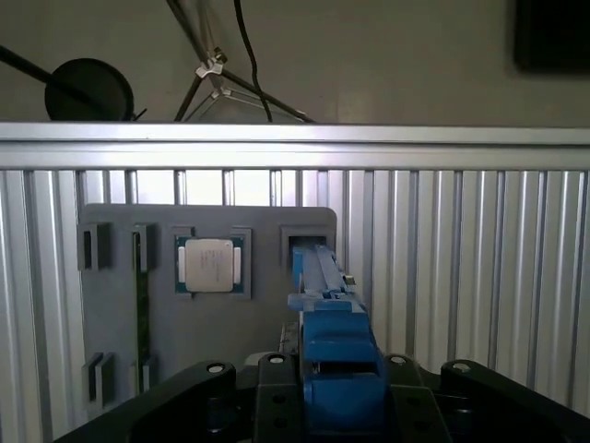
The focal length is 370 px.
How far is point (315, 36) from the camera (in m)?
1.130
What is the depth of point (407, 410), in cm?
8.7
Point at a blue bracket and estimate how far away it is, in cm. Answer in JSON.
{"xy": [345, 377], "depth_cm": 10.1}
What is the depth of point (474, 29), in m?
1.164
